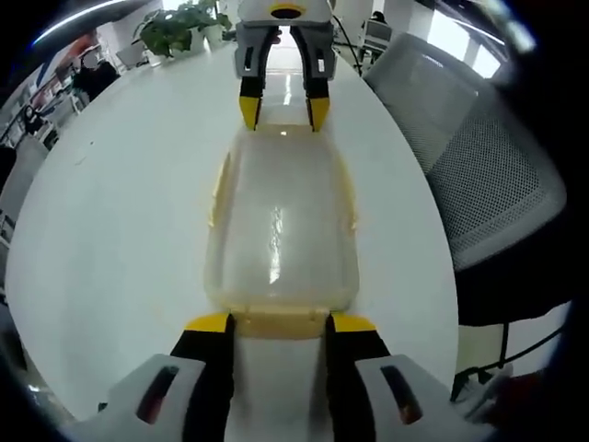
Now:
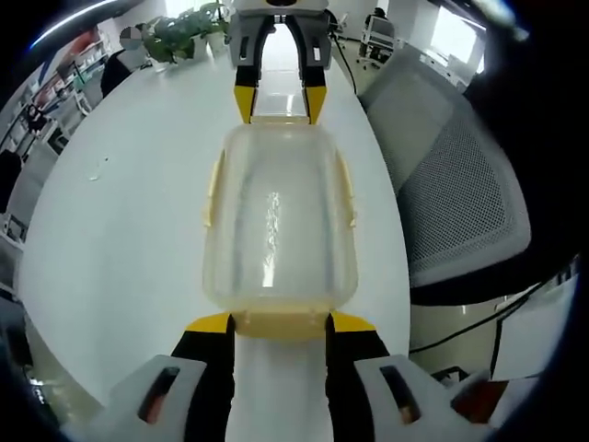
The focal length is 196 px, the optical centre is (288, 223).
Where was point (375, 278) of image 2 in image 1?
[416, 261]
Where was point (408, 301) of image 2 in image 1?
[454, 289]
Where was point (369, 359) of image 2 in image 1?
on the gripper
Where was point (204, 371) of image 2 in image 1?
on the gripper
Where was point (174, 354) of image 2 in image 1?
on the gripper
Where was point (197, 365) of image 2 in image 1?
on the gripper
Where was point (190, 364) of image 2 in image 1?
on the gripper
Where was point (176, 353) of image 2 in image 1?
on the gripper
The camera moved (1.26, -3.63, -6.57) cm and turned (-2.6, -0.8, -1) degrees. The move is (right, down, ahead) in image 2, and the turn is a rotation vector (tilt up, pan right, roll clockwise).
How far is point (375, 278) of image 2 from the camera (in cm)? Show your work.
Same point in image 1: (416, 261)
Lens distortion: too large to triangulate
Estimated depth ≈ 21.0 cm
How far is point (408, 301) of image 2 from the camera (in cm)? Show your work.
Same point in image 1: (454, 289)
Lens distortion: too large to triangulate
Estimated depth ≈ 19.6 cm
